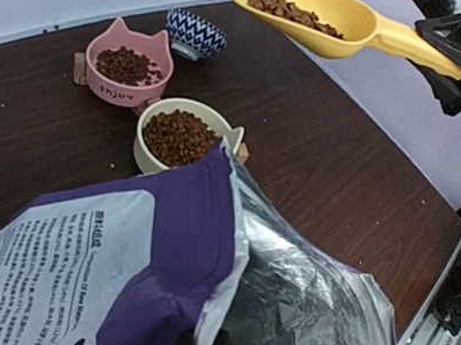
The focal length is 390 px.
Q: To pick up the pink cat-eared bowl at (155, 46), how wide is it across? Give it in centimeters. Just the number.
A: 12.9
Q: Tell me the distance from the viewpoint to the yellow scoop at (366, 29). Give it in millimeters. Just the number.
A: 282
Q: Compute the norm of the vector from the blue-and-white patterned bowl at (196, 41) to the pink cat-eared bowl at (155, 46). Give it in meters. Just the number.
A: 0.068
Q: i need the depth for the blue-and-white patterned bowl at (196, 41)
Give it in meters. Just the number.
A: 0.600
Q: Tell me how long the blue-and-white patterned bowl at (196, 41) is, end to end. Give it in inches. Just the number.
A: 3.9
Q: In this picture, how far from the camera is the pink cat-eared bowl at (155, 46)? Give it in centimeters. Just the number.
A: 57.5
